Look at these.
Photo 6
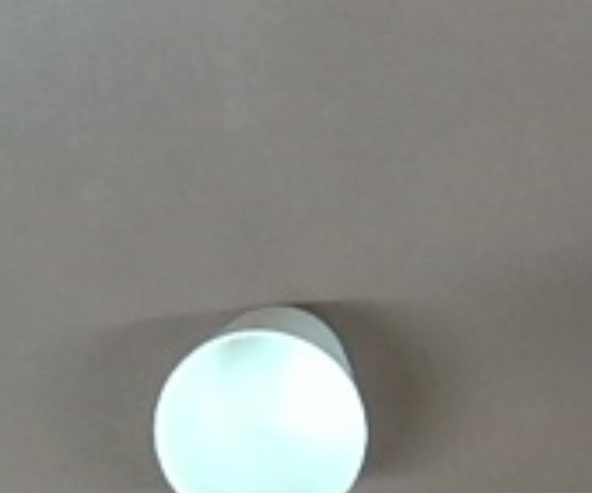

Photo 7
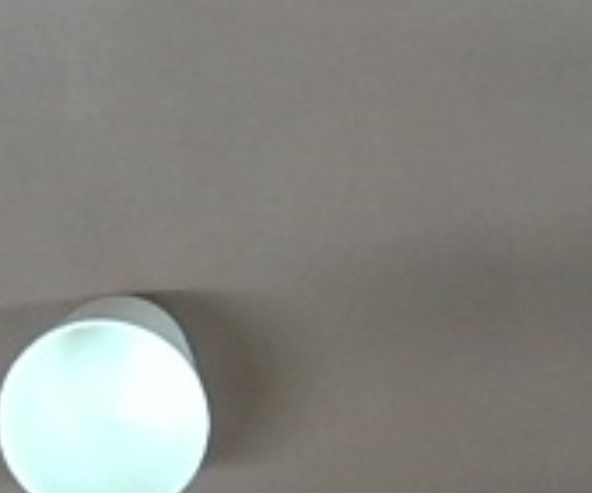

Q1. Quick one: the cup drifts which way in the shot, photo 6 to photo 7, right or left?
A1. left

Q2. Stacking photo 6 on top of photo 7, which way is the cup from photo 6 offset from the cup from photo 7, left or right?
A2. right

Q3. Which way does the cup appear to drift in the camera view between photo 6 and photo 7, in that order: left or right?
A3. left

